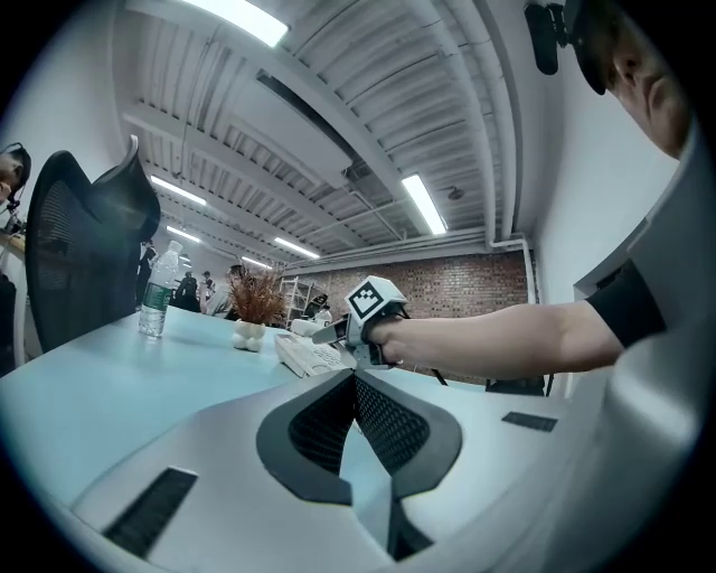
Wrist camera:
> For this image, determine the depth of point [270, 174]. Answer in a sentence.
It's 2.36 m away.
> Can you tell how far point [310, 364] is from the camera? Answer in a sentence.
It's roughly 0.34 m from the lens.
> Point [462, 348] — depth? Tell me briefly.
0.20 m, roughly.
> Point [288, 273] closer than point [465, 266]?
No.
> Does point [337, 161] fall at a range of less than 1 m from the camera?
No.
